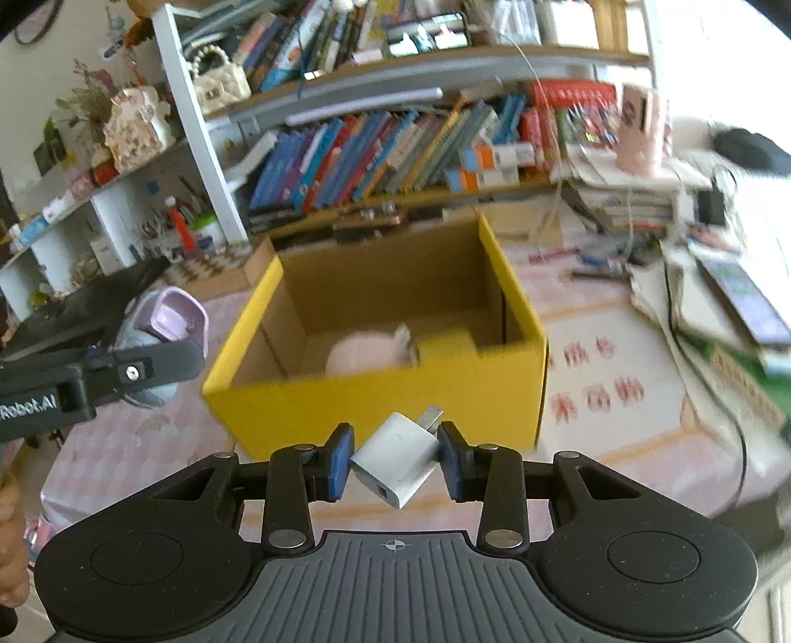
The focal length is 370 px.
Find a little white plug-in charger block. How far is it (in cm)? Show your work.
Location: (396, 458)
Edge pixels: (379, 427), (432, 471)
Size in pixels = √((432 - 379)² + (471 - 427)²) = 69 px
Physical size ≈ 2.4 cm
Distance from the camera = focal length × physical size / size in pixels = 370 × 2.4 / 69 = 12.9 cm
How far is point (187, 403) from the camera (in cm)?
41.4
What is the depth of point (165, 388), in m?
0.15
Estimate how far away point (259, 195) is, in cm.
73.8
